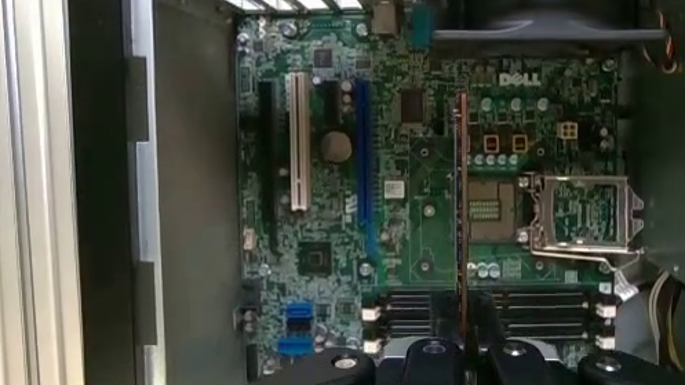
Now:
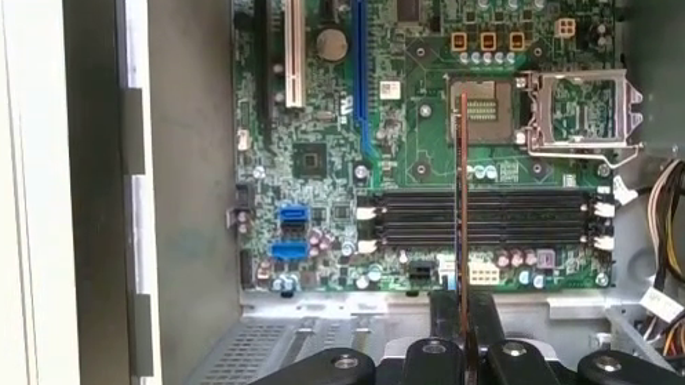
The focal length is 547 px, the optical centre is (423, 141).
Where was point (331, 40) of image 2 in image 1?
[335, 142]
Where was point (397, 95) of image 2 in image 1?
[401, 195]
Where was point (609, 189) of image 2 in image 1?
[611, 285]
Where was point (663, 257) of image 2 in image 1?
[664, 352]
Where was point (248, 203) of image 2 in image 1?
[254, 301]
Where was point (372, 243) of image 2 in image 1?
[377, 342]
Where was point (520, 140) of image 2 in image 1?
[522, 238]
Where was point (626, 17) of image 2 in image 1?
[628, 115]
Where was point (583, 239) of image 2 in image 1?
[585, 335]
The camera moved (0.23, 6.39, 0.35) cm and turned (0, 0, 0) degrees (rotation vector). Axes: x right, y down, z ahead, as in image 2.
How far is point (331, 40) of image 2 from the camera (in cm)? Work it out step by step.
Match in image 1: (335, 142)
Lens distortion: small
Without the rotation = (335, 142) rotated by (0, 0, 0) degrees = (335, 142)
Disparity in y = 142 − 40 = 102 px
Pixels from centre = 142 − 141 = 1 px
Depth = (focal length × move down − pixels from centre × move ahead) ÷ disparity = (547 × 6.39 − 1 × 0.35) ÷ 102 = (3495.33 − 0.35) ÷ 102 = 3494.98 ÷ 102 = 34.3 cm
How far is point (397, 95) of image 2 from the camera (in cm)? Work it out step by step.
Match in image 1: (401, 195)
Lens distortion: small
Without the rotation = (401, 195) rotated by (0, 0, 0) degrees = (401, 195)
Disparity in y = 195 − 95 = 100 px
Pixels from centre = 195 − 141 = 54 px
Depth = (focal length × move down − pixels from centre × move ahead) ÷ disparity = (547 × 6.39 − 54 × 0.35) ÷ 100 = (3495.33 − 18.9) ÷ 100 = 3476.43 ÷ 100 = 34.8 cm
